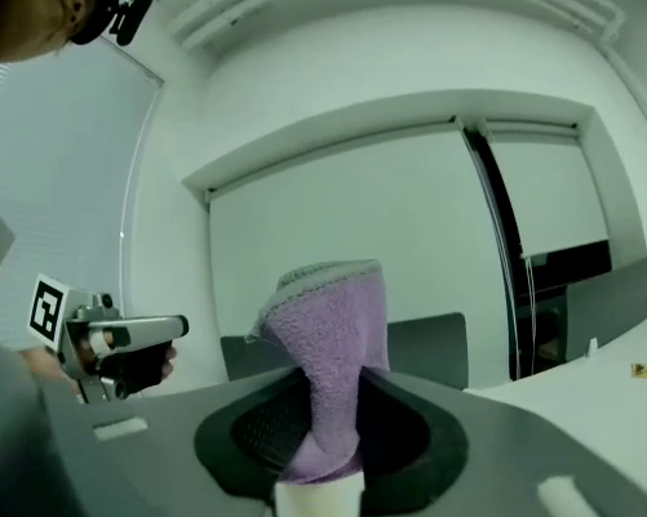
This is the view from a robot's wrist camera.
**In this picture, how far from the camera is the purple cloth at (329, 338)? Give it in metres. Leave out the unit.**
0.085

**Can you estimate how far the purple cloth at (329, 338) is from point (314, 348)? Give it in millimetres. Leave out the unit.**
9

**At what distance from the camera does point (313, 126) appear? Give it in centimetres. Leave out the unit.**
73.9

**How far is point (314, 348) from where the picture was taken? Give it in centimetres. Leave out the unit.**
8.3

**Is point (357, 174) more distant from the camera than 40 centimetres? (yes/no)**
Yes

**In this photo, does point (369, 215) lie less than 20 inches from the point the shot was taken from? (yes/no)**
No

